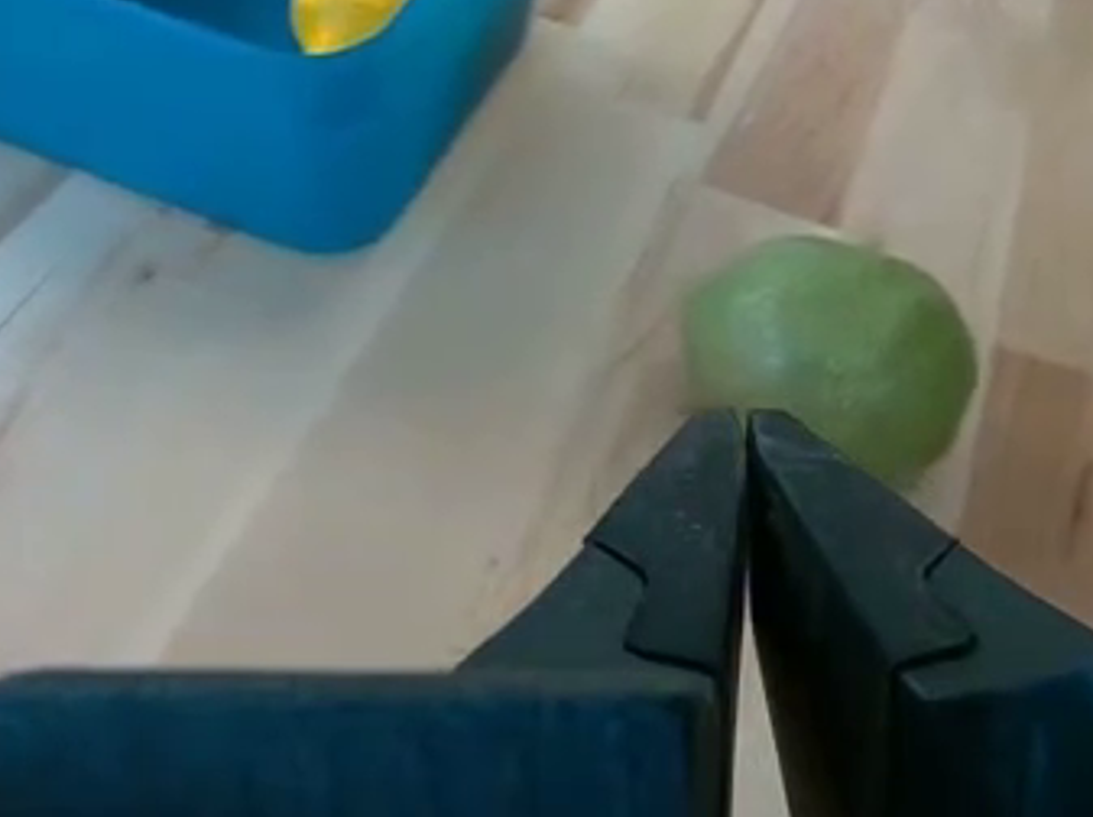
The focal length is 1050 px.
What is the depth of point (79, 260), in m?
0.237
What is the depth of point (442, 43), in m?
0.231
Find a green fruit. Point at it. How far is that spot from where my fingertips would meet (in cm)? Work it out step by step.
Where the fingertips would meet: pixel (753, 465), depth ≈ 11.0 cm
Green fruit: pixel (825, 325), depth ≈ 20.2 cm
Forward = object depth - fingertip depth = 20.2 - 11.0 = 9.2 cm
Right of the fingertips ≈ 2.2 cm
Down from the fingertips ≈ -1.1 cm
Distance = √(forward² + right² + down²) = √(9.2² + 2.2² + (-1.1)²) = 9.5 cm
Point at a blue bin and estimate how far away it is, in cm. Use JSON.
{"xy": [134, 72], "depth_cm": 20.7}
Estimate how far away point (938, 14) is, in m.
0.337
